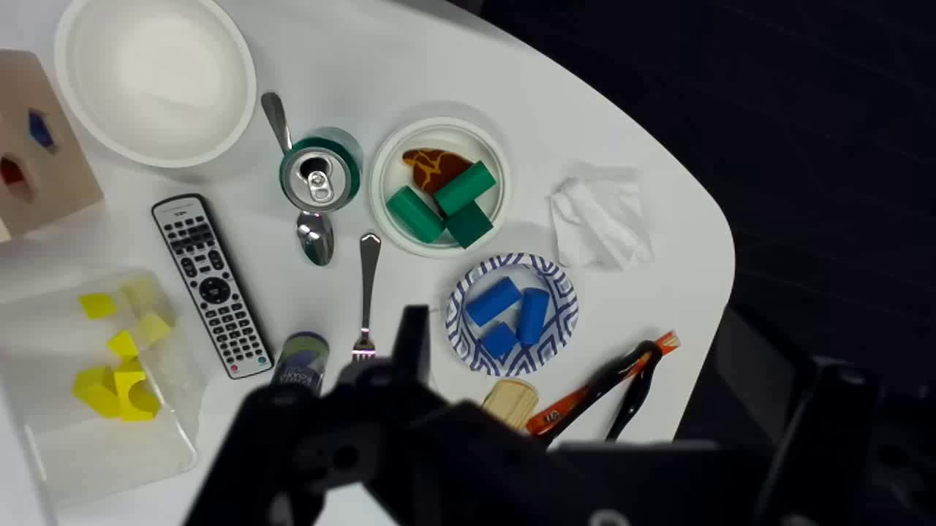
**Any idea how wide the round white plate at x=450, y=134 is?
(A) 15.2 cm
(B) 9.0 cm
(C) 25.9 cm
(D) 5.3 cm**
A

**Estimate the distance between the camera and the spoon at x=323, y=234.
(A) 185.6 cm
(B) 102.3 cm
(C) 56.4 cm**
C

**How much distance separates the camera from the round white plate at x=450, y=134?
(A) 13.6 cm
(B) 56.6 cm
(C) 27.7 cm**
B

